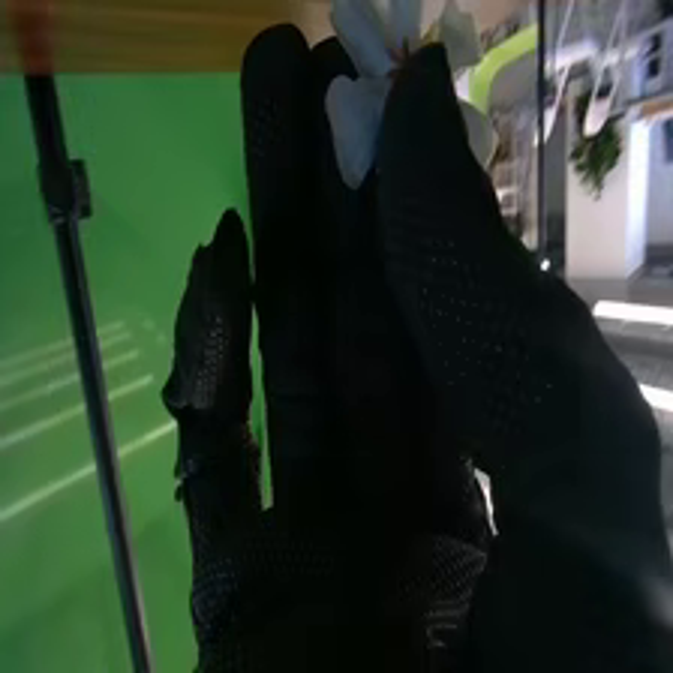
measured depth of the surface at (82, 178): 12.6 inches
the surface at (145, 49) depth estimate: 11.8 inches
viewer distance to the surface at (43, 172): 11.9 inches
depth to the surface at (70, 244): 12.4 inches
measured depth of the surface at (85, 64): 11.7 inches
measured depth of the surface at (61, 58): 11.1 inches
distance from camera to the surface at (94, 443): 13.4 inches
